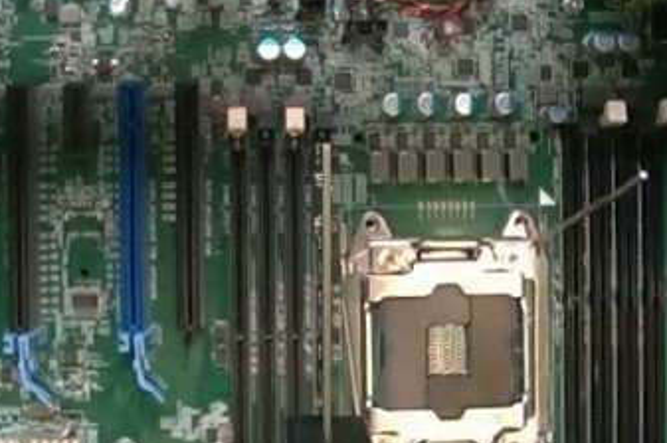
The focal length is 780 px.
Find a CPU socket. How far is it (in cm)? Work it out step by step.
Position in the image: (448, 347)
Edge pixels: (359, 348), (547, 348)
Size in the image = 547 - 359 = 188 px
Actual size ≈ 7.1 cm
Distance = focal length * actual size / size in the image = 780 * 7.1 / 188 = 29.5 cm
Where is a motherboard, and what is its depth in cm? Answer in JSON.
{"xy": [94, 238], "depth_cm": 29.0}
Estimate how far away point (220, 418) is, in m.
0.29
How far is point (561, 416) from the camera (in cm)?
29.3
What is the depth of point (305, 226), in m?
0.29
